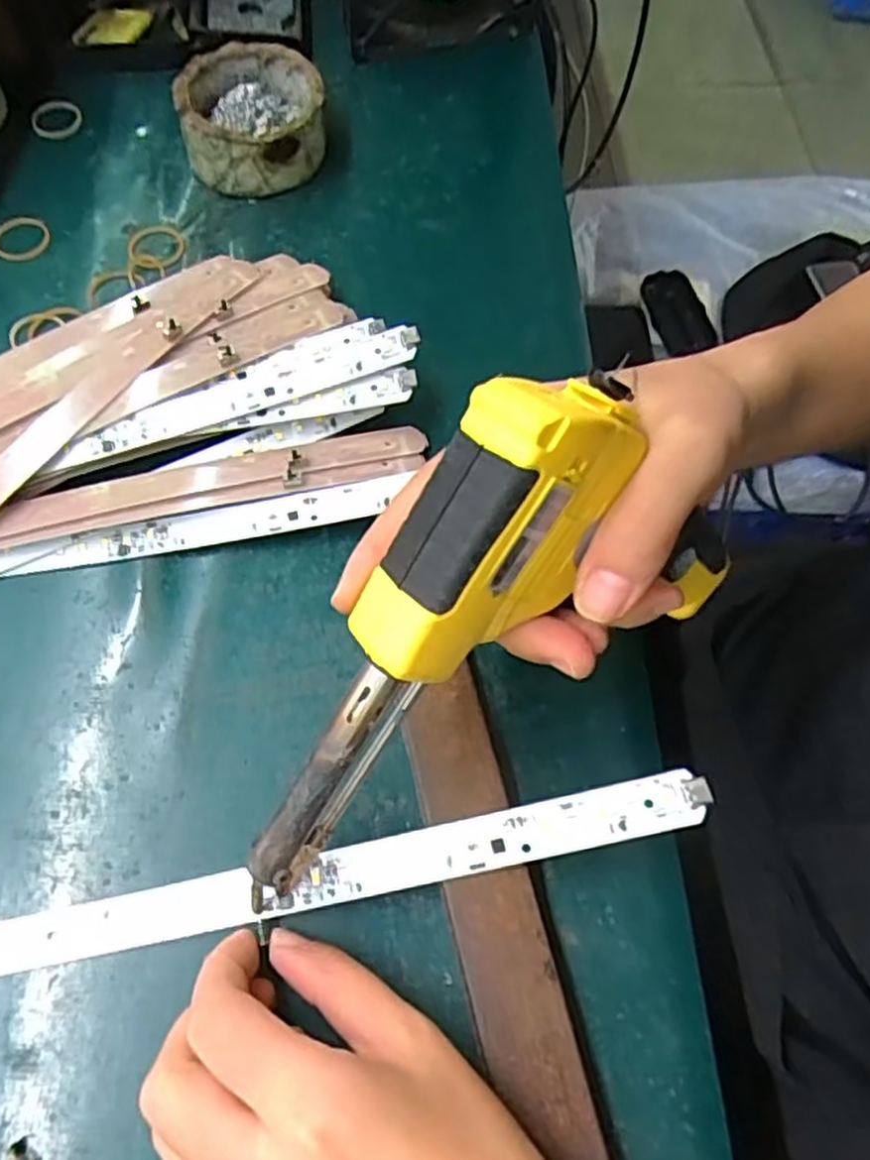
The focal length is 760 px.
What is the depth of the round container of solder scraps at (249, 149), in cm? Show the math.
Endpoints: (249, 41), (249, 198)
Physical size ≈ 8.9 cm
Apparent size = 198 - 41 = 157 px
Distance = focal length · physical size / apparent size = 760 · 8.9 / 157 = 43.1 cm
